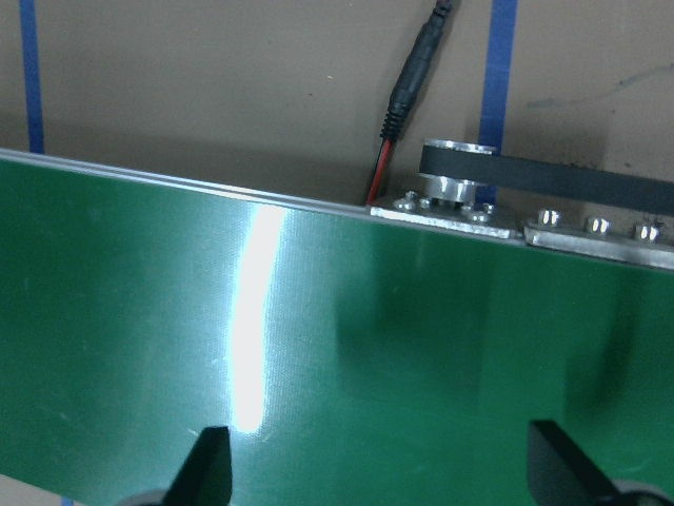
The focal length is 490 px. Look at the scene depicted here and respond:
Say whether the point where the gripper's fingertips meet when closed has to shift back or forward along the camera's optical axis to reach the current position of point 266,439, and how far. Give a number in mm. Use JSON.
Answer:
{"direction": "forward", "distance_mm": 32}

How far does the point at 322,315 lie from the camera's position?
0.175 metres

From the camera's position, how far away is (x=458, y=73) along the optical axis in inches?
8.40

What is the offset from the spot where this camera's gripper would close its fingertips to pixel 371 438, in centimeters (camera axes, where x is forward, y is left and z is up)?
(2.0, 0.0, -1.0)

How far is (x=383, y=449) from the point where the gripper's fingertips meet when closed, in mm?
25

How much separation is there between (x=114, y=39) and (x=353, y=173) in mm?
145

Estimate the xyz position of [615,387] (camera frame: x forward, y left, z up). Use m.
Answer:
(0.154, -0.087, -0.042)

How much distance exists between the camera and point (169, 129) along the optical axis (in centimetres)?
25.5

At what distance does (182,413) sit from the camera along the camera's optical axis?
7.89 inches

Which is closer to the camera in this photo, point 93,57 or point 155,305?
point 155,305

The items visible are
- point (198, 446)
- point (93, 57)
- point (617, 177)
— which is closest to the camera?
point (198, 446)

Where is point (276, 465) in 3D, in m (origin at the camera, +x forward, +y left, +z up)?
(0.193, 0.025, -0.084)

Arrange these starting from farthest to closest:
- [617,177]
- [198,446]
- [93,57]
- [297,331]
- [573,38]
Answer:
[93,57], [573,38], [297,331], [617,177], [198,446]

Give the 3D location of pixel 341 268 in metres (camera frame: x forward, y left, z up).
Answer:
(0.169, -0.001, -0.005)

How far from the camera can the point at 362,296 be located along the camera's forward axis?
0.170 metres

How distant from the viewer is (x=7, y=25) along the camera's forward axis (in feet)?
0.881

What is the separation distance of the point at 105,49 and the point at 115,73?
0.043ft

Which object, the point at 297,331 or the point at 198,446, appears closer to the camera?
the point at 198,446

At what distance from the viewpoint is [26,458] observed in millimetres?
230

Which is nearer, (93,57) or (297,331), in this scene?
(297,331)

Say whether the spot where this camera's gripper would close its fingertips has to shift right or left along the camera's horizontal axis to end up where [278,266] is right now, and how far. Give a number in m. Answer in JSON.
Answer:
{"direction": "left", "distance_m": 0.034}

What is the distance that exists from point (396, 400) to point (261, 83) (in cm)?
15.9

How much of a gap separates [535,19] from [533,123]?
1.66 inches

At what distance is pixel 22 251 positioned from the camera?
207 mm

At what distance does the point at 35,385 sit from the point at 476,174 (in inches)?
8.27

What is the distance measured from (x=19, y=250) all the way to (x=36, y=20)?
0.458ft

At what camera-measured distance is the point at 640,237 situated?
0.149 m
